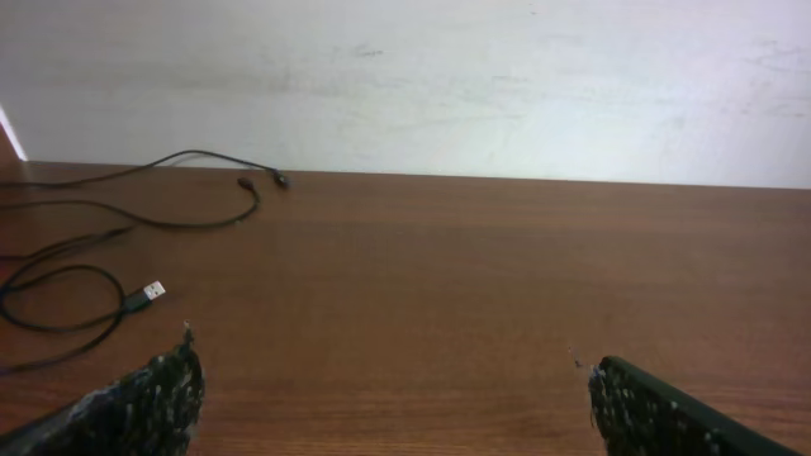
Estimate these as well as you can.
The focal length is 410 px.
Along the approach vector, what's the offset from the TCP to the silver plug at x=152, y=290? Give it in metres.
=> 0.22 m
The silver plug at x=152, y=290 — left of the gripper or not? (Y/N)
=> Y
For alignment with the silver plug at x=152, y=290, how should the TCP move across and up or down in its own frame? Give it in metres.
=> left 0.22 m / down 0.13 m
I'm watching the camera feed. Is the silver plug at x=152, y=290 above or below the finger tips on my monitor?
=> above
